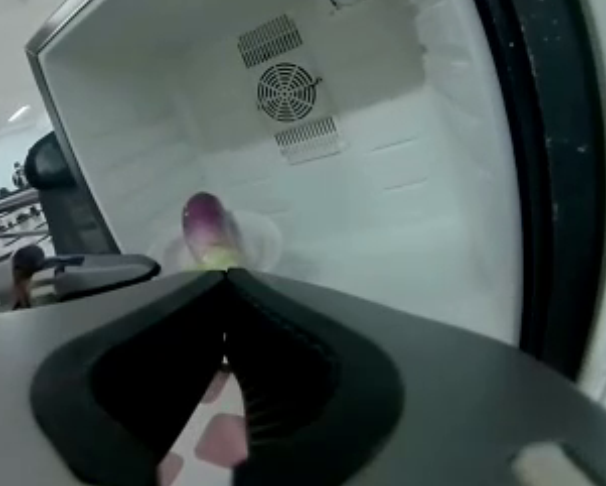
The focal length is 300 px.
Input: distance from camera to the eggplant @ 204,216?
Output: Its depth is about 27.1 cm.
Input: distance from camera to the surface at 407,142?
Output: Its depth is about 39.2 cm.
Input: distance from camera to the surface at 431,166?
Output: Its depth is about 40.2 cm.
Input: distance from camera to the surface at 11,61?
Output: Its depth is about 247.0 cm.
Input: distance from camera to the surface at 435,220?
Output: Its depth is about 44.0 cm.
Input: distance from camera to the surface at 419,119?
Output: Its depth is about 37.0 cm.
